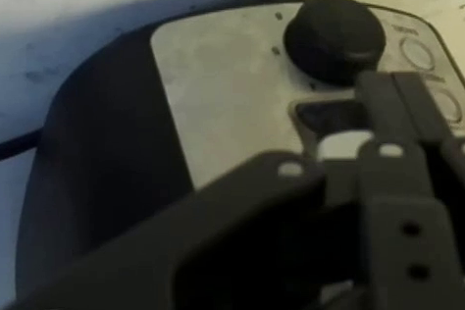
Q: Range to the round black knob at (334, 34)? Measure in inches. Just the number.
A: 8.2
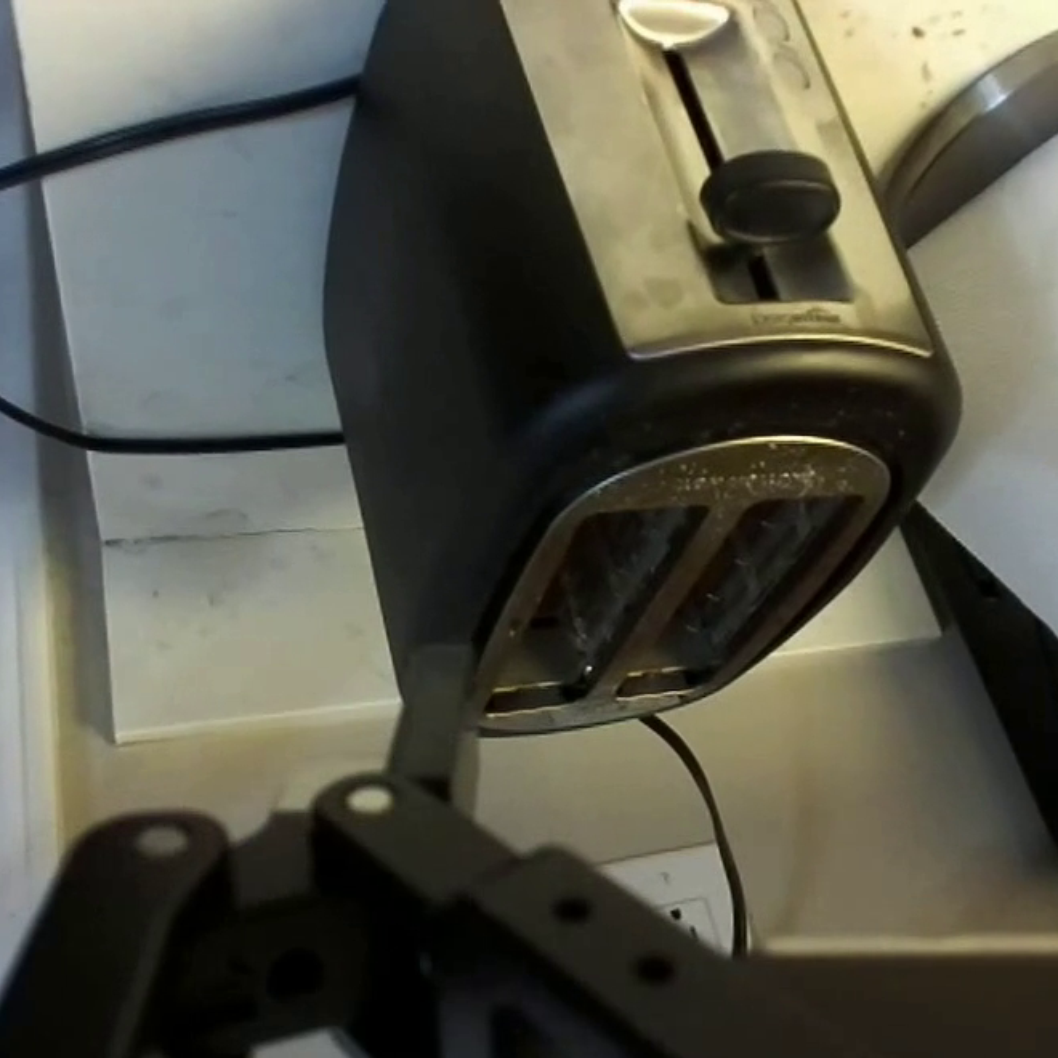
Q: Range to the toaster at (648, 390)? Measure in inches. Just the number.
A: 11.1
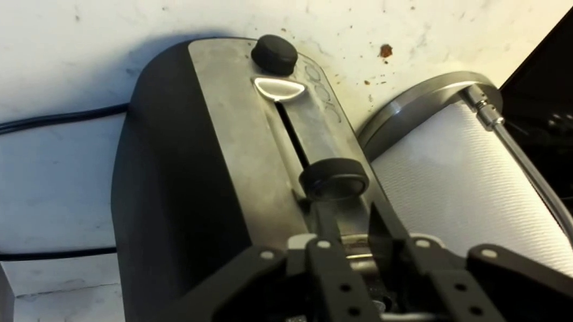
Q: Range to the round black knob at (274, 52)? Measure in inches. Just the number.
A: 9.2
